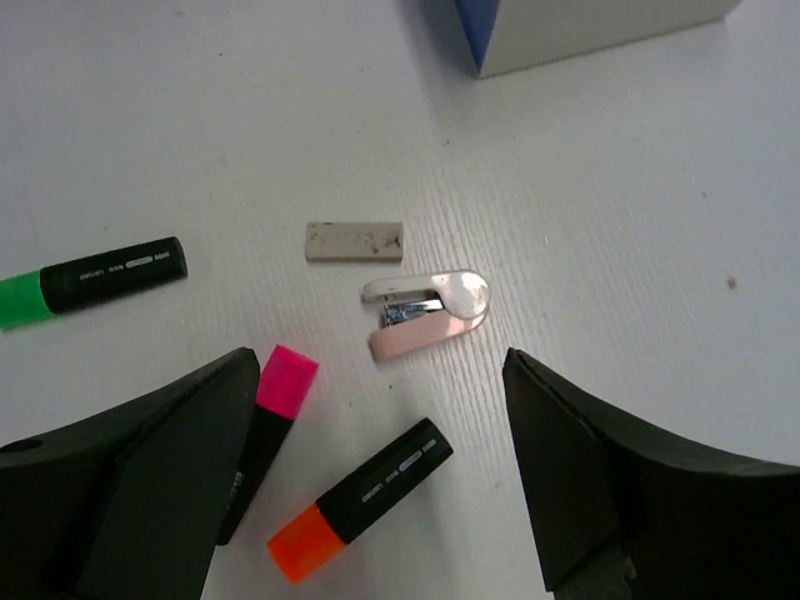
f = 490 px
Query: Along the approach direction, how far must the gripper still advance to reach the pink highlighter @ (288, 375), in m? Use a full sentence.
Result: Looking down the gripper's axis, the fingertips are behind the pink highlighter @ (288, 375) by 0.053 m.
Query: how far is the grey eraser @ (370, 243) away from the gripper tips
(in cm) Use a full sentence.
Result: Measured at the fingertips, my distance to the grey eraser @ (370, 243) is 13.5 cm.
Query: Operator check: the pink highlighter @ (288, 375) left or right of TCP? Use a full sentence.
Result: To line up with the pink highlighter @ (288, 375), the gripper must shift left.
